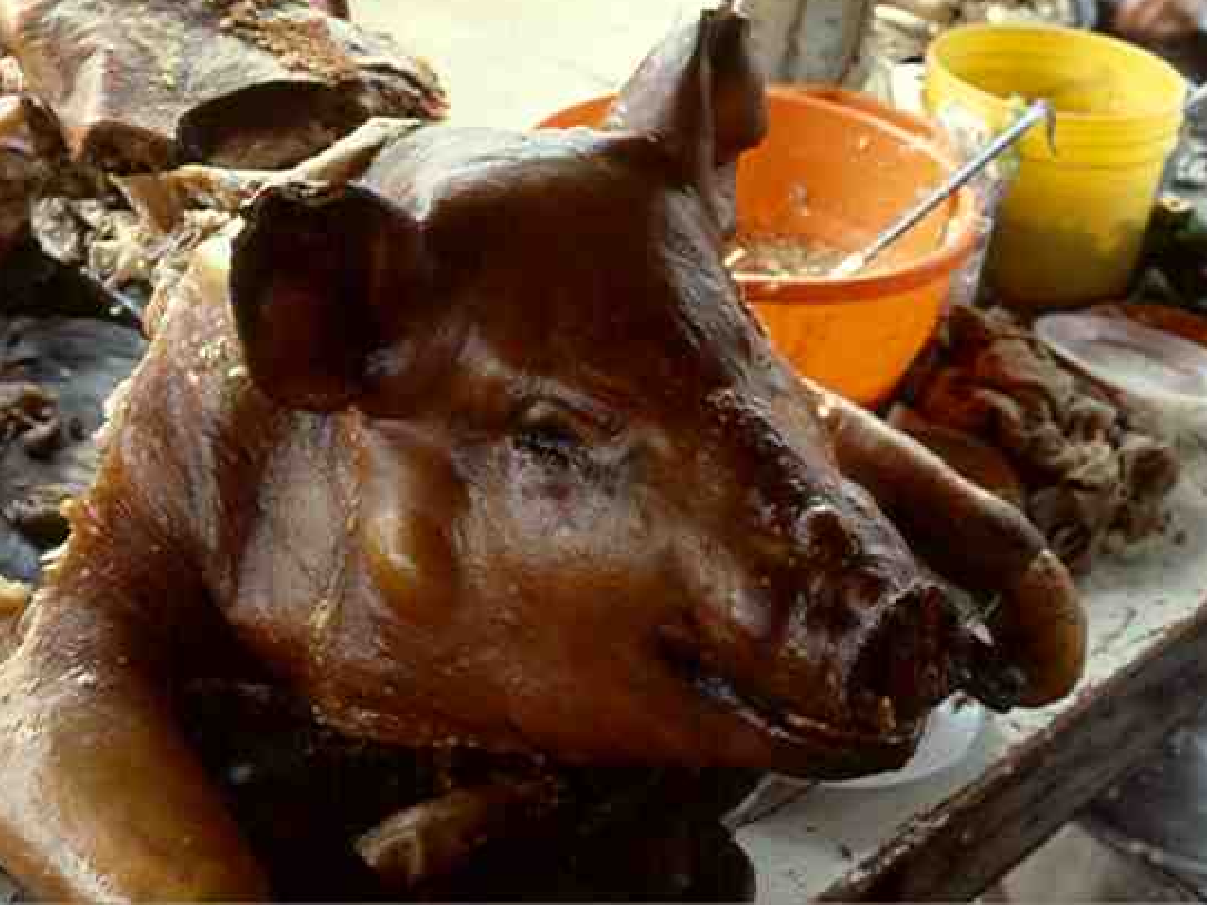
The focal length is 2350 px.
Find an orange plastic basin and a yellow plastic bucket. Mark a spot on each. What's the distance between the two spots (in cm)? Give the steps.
Orange plastic basin: pixel (845, 210), depth ≈ 169.5 cm
Yellow plastic bucket: pixel (1088, 161), depth ≈ 177.1 cm
Offset in the image plane ≈ 19.6 cm
Depth offset = 177.1 - 169.5 = 7.6 cm
Straight-line distance = sqrt(offset in the image plane^2 + depth offset^2) = sqrt(19.6^2 + 7.6^2) = 21.0 cm
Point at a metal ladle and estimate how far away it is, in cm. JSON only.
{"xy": [950, 187], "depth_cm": 158.4}
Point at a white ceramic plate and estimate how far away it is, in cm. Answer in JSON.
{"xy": [1170, 368], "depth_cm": 177.0}
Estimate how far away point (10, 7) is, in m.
1.438
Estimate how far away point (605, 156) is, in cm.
114.1
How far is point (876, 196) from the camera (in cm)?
167.8
